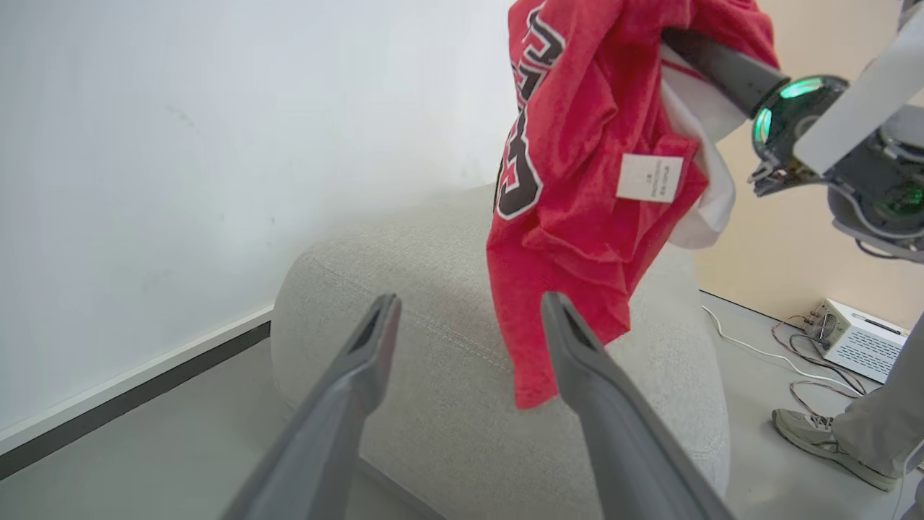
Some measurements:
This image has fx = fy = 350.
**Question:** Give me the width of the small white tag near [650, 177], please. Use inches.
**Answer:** About 1.3 in.

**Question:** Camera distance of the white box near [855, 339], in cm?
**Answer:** About 115.9 cm.

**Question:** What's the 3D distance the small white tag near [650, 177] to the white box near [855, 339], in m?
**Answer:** About 1.615 m.

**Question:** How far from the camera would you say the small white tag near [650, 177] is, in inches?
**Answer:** About 7.7 in.

